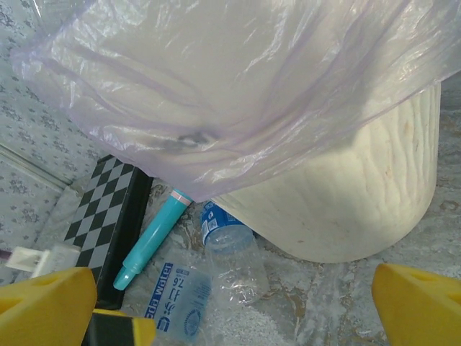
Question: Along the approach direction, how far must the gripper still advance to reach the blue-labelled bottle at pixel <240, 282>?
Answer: 16.5 centimeters.

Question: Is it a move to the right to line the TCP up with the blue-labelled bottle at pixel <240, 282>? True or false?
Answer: True.

